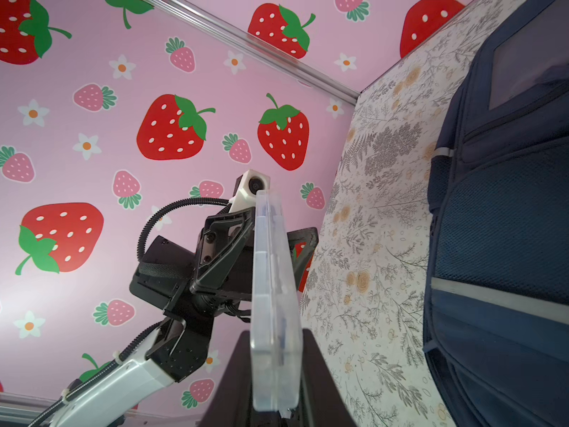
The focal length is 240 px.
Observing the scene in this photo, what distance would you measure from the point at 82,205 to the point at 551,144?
2.708 feet

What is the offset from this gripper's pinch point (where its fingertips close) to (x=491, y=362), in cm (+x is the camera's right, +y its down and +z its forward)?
(13.7, 4.1, 6.5)

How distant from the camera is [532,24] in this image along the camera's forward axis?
0.233 m

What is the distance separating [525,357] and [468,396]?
2.52 inches

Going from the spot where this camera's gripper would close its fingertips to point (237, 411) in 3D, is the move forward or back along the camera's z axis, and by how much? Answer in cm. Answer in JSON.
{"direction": "back", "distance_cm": 3.5}

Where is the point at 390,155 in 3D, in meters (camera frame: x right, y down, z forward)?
(0.215, -0.111, 0.493)

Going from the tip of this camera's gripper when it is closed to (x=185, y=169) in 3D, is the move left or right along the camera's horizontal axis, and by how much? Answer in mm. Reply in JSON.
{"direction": "left", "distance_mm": 278}

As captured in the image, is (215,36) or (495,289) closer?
(495,289)

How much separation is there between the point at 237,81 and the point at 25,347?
33.29 inches

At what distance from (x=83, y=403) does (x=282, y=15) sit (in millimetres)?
786

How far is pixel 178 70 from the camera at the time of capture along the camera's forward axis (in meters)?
0.653

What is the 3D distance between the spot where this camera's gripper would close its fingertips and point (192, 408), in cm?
79.2

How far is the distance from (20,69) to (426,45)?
3.082 ft

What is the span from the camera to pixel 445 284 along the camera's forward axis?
20.6cm

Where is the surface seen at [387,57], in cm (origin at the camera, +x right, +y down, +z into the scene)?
(25.9, -36.8, 60.1)

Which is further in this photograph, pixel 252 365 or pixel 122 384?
pixel 122 384

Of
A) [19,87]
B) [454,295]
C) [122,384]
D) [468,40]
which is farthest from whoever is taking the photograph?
[19,87]

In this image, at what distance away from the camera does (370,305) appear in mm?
421

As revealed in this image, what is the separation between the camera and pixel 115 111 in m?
0.615

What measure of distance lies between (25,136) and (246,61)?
1.956ft

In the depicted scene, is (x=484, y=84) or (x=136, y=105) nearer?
(x=484, y=84)

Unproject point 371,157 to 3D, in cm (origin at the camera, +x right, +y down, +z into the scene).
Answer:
(20.0, -12.1, 55.7)

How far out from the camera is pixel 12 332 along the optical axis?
56.8 cm

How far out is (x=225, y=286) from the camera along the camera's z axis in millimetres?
229

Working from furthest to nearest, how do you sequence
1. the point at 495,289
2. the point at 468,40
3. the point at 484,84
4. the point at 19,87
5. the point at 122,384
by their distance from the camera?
1. the point at 19,87
2. the point at 468,40
3. the point at 122,384
4. the point at 484,84
5. the point at 495,289

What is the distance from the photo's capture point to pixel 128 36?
0.618 meters

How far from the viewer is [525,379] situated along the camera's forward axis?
142 mm
